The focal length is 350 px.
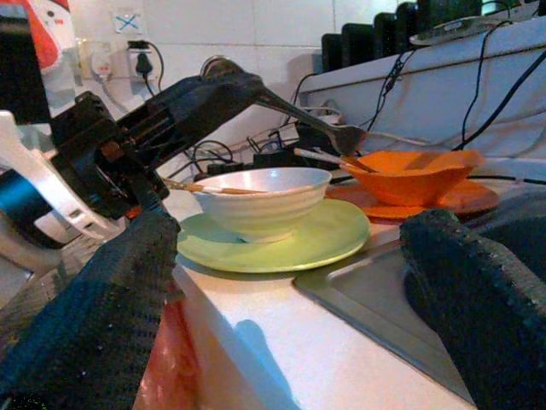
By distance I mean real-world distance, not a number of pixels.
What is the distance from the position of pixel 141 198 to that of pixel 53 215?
0.135ft

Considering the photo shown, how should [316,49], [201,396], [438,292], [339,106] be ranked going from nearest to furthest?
[438,292]
[201,396]
[339,106]
[316,49]

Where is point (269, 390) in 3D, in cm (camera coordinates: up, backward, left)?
(-11.3, -20.2, 0.4)

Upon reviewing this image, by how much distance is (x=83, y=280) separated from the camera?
0.214 ft

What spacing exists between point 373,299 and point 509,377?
0.199 meters

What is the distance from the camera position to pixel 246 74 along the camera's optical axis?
19.4 cm

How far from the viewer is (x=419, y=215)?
0.314 feet

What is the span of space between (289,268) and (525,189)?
1.336 ft

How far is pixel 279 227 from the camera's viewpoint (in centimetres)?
34.5

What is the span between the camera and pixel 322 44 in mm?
927

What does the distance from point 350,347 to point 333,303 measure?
0.153 feet

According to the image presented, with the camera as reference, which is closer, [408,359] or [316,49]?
[408,359]

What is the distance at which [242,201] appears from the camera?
1.040 feet

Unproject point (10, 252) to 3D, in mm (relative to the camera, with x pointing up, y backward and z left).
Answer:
(-25, -163, 127)

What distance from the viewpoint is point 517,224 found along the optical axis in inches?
15.59

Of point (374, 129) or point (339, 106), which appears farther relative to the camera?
point (339, 106)

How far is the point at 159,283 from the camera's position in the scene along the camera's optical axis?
0.270ft
